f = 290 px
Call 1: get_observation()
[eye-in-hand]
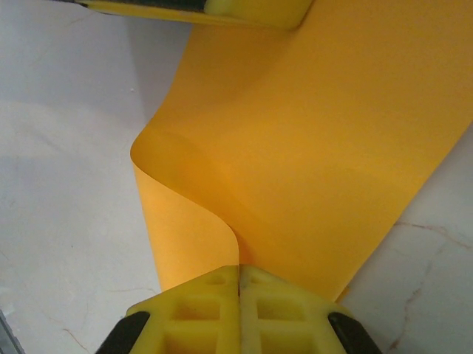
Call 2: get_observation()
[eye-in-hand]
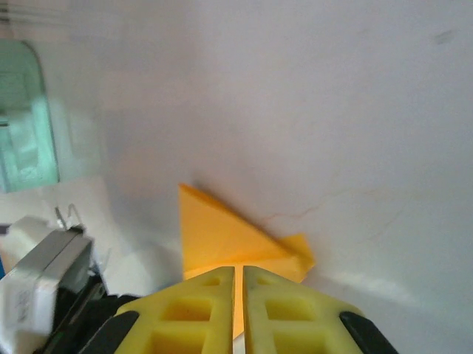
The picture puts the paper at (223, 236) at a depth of 15 cm.
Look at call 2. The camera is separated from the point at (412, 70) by 7 cm.
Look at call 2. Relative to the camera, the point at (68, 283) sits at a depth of 17 cm.
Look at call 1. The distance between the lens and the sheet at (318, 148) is 9 cm.
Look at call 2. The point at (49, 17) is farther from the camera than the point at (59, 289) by 20 cm.
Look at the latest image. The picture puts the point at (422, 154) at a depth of 7 cm.
